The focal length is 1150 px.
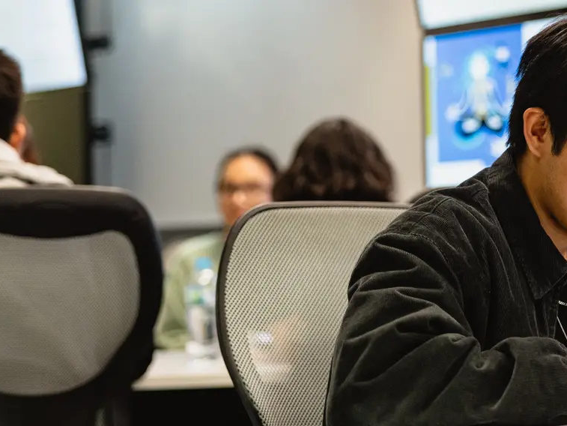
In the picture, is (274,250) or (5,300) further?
(5,300)

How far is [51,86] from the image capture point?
495cm

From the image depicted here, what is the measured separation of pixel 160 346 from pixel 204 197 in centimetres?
142

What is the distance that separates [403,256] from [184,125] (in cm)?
367

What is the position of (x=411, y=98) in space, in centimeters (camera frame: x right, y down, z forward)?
(45, -40, 404)

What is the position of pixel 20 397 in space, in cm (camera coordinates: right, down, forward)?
(-46, 33, 211)

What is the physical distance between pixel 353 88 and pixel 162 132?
99 centimetres

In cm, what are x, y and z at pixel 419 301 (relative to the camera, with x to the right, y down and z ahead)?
(13, 9, 113)

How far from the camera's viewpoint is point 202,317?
9.24 ft

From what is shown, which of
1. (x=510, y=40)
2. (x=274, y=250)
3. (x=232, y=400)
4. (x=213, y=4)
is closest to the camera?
(x=274, y=250)

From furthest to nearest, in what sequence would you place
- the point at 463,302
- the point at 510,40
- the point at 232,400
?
the point at 510,40 > the point at 232,400 > the point at 463,302

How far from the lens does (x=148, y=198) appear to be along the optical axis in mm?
4885

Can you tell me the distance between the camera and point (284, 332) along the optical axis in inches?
57.1

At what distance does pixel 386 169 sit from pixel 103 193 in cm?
125

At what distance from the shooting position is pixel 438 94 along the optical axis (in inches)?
134

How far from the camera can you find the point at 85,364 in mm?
2183

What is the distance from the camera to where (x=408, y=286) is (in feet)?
3.83

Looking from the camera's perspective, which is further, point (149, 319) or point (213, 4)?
point (213, 4)

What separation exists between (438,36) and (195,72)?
5.19 ft

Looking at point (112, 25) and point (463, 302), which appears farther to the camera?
point (112, 25)

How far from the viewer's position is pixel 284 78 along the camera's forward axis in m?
4.48

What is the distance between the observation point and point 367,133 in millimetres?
3245

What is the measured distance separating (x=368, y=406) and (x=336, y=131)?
217 centimetres
